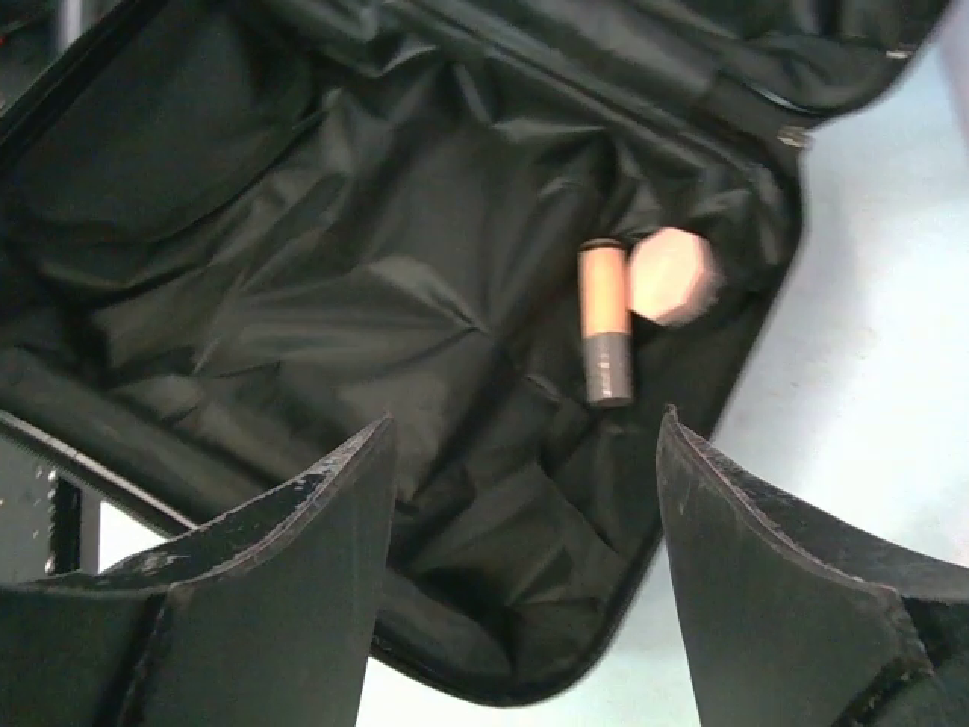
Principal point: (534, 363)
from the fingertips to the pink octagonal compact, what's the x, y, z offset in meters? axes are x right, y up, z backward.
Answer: (0.095, 0.077, -0.291)
